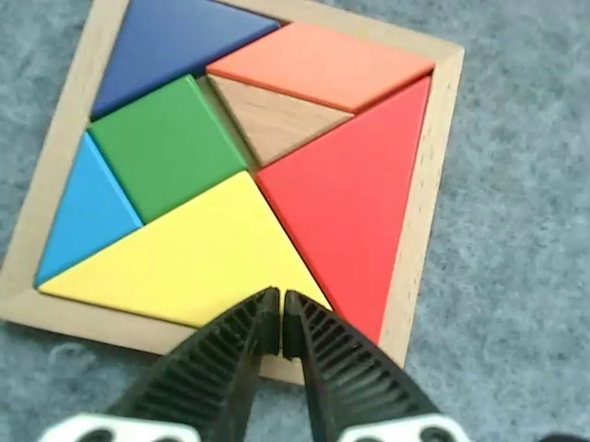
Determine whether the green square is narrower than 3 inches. yes
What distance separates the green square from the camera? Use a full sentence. The green square appears at a camera distance of 5.0 inches.
